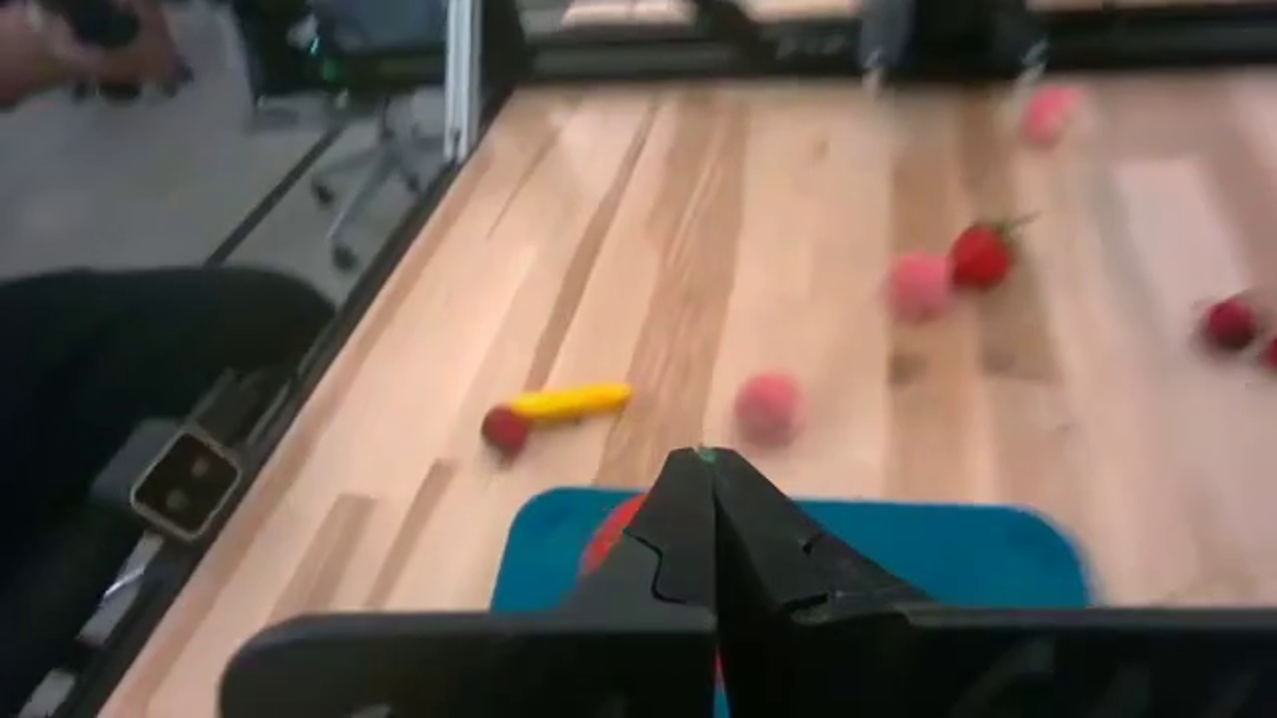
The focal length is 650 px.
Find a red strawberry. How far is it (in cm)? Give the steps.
Pixel: (982, 258)
Edge pixels: (980, 288), (983, 222)
Size in pixels = √((983 - 980)² + (288 - 222)²) = 66 px
Real size ≈ 3.5 cm
Depth = focal length × real size / size in pixels = 650 × 3.5 / 66 = 34.5 cm
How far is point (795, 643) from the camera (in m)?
0.060
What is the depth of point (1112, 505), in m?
0.268
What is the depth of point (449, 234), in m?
0.454
